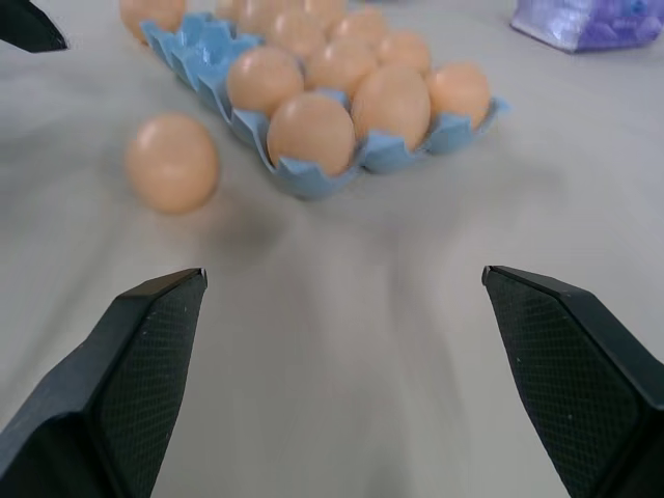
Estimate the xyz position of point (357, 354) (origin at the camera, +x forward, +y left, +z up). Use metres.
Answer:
(0.149, -0.012, -0.039)

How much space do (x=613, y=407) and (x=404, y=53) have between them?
9.57 inches

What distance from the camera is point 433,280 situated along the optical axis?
177 mm

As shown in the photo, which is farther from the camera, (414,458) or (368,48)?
(368,48)

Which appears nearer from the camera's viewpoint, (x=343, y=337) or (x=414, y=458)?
(x=414, y=458)

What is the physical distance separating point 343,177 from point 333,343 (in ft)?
0.285

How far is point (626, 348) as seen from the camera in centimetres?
6.3

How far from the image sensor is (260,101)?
0.732 feet

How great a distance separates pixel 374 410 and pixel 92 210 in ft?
0.539

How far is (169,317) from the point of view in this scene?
3.13 inches

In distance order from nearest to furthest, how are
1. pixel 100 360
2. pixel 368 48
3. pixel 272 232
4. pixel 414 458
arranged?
pixel 100 360
pixel 414 458
pixel 272 232
pixel 368 48

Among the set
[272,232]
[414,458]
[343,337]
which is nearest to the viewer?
[414,458]

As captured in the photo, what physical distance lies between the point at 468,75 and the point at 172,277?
21.1 centimetres

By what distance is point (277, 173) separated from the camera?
0.200 metres

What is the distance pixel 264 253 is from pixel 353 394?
0.077 meters

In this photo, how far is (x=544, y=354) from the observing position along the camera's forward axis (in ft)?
0.252

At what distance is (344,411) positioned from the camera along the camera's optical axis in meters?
0.133

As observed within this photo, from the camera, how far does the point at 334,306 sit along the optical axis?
165 millimetres

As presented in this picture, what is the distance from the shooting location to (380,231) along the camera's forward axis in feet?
0.660

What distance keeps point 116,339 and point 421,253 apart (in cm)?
14.8

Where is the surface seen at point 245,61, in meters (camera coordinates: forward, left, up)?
(0.227, 0.044, 0.103)

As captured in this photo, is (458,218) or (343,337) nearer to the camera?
(343,337)

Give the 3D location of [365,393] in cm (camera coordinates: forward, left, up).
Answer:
(13.9, -1.4, -4.9)
